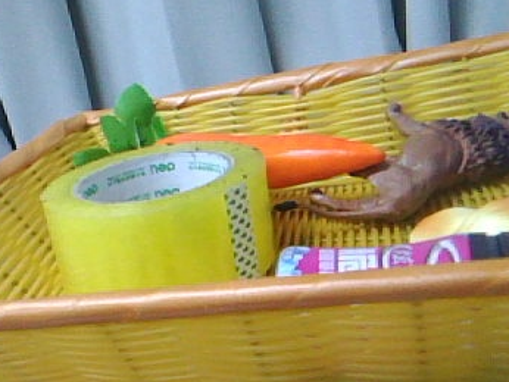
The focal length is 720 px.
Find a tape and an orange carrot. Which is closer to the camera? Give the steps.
Tape: at (156, 216), depth ≈ 30.9 cm
Orange carrot: at (278, 155), depth ≈ 38.0 cm
Depths: 30.9 < 38.0
Closer to the camera: tape
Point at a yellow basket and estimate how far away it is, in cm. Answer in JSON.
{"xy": [183, 360], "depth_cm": 22.3}
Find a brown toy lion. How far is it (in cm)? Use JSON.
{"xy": [440, 165], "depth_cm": 36.9}
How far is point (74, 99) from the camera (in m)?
0.649
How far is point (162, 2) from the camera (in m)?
0.597
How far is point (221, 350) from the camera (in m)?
0.215
